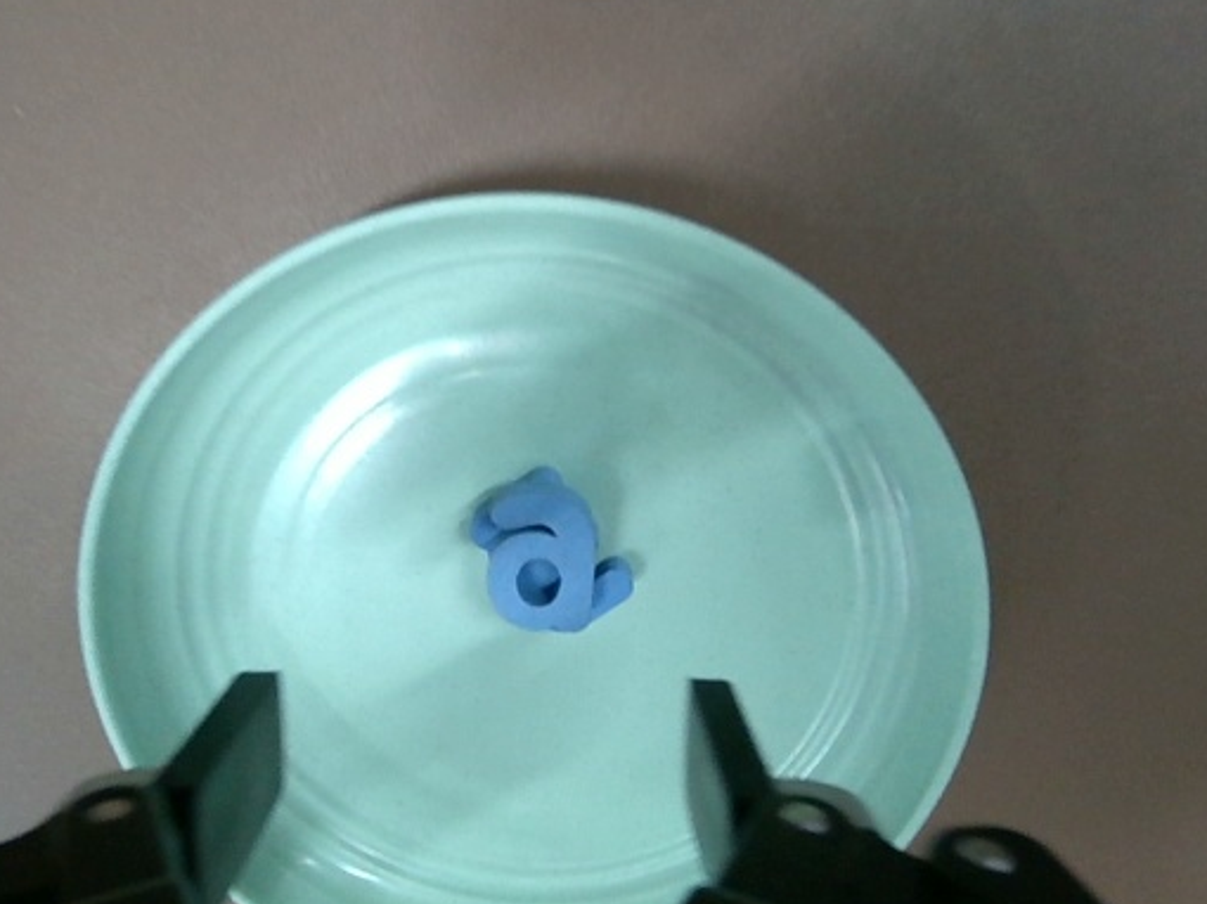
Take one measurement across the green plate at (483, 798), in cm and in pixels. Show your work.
True size ≈ 19.4 cm
Edges: (81, 573), (983, 573)
Size in the image = 983 - 81 = 902 px
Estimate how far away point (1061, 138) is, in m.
0.193
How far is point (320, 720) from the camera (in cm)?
22.9
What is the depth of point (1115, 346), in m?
0.204
